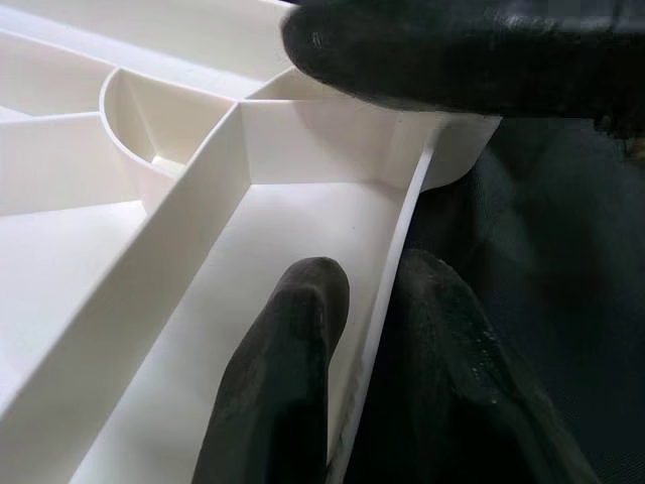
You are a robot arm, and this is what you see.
What is the distance between the point at (10, 264) and the point at (82, 469), measured point to point in inches? Roughly is fine.
3 inches
Could you work out the distance between the point at (212, 228) and the point at (313, 105) in inches? Roughly is fine.
2 inches
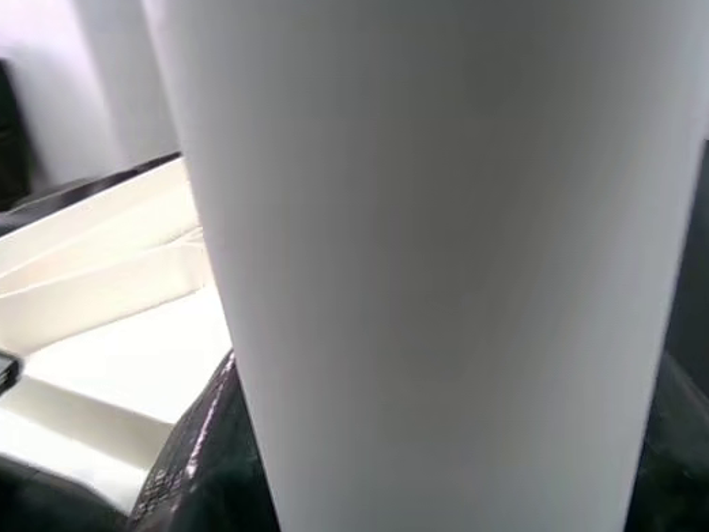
What is the distance between the point at (226, 455) and the point at (525, 127), measured point to point in inches? Roughly is fine.
2 inches
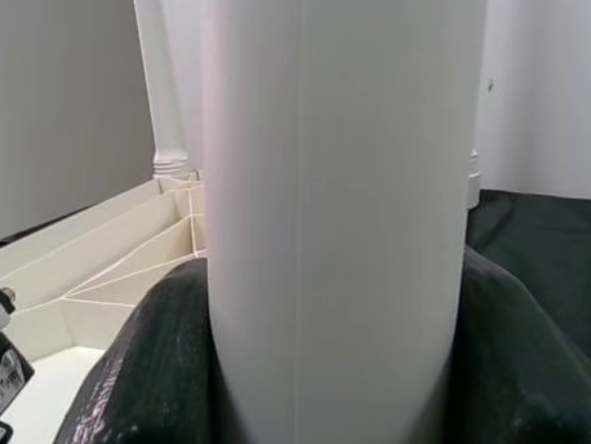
What is the distance between the point at (181, 287) and the point at (243, 145), measured point to point in inches? Roughly is fine.
1 inch
